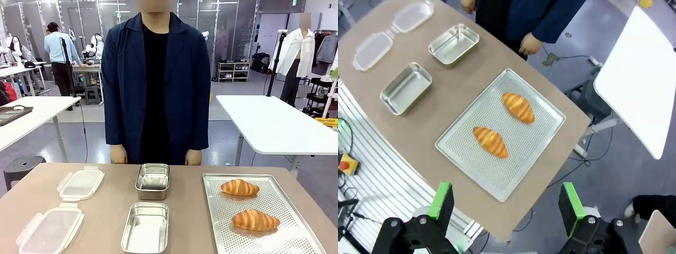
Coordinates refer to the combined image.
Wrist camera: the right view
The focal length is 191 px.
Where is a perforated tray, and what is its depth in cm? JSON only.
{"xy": [496, 174], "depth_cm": 64.4}
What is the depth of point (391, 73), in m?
0.638
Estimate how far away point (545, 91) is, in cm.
74.3
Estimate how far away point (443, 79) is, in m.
0.674
